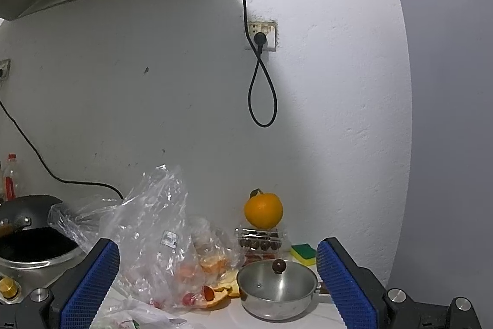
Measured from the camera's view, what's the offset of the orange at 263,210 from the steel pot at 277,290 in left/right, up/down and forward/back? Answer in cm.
left by 2.0, then up by 16.2, then forward by 10.7
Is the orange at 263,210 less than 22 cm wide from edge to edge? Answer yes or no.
yes
